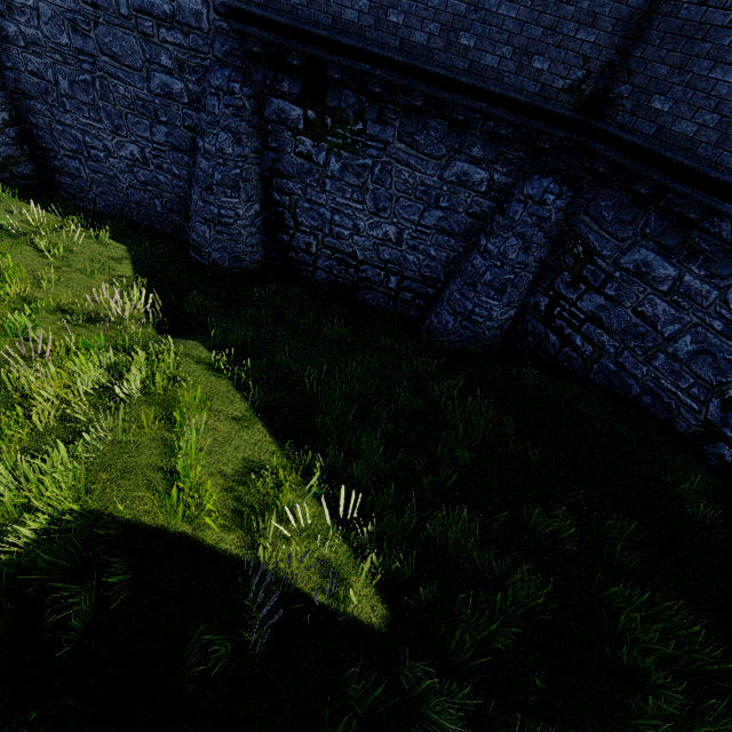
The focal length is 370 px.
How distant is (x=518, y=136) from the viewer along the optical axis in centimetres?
842

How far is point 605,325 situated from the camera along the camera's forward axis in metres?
8.52

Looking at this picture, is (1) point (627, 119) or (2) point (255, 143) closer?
(1) point (627, 119)

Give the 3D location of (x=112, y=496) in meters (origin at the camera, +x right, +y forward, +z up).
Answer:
(-3.14, 4.54, -1.63)

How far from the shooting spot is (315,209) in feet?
36.0

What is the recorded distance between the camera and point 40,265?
9383mm

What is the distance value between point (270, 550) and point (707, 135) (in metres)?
9.32

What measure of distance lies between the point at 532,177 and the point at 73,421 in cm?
1025

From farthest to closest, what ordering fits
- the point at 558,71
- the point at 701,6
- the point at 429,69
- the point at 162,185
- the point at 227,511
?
1. the point at 162,185
2. the point at 429,69
3. the point at 558,71
4. the point at 701,6
5. the point at 227,511

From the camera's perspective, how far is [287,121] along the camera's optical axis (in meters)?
9.63

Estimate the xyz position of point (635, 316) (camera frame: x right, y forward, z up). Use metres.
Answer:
(5.85, 7.95, 1.08)

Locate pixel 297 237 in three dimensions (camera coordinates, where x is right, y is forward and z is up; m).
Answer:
(-2.18, 11.74, 4.13)

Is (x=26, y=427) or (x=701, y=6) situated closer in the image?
(x=26, y=427)

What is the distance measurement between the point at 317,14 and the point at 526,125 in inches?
197

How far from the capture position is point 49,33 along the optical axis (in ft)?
32.4

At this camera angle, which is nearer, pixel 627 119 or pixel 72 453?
pixel 72 453

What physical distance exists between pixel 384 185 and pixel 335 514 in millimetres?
8508

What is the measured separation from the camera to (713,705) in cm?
450

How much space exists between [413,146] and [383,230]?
2.29m

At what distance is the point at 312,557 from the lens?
469 centimetres

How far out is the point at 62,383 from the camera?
5.71 m

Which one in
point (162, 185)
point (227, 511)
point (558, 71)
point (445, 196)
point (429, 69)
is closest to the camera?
point (227, 511)

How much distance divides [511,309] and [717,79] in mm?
5255
